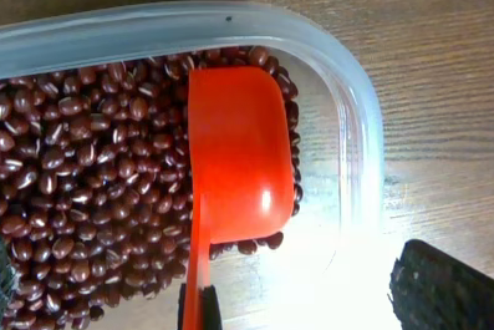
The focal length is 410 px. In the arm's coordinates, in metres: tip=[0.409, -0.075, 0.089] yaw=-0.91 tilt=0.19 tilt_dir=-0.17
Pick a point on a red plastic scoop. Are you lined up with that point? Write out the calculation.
Red plastic scoop: pixel (239, 141)
Going straight down, the gripper lands at: (186, 164)
Error right in the image ≈ 0.014 m
Error up in the image ≈ 0.015 m
Image right, in the arm's axes = (cos(yaw), sin(yaw)) = (cos(-0.91), sin(-0.91)) = (0.614, -0.790)
Image up, in the arm's axes = (-sin(yaw), cos(yaw)) = (0.790, 0.614)
Move = error right · image right + error up · image up = 0.014 · (0.614, -0.790) + 0.015 · (0.790, 0.614) = (0.020, -0.002) m
Target = tip + move = (0.409, -0.075) + (0.020, -0.002) = (0.429, -0.077) m
Distance to move = √(0.020² + (-0.002)²) = 0.02010 m
Lined up (within 0.02 m)? 0.02010 ≥ 0.02, so no
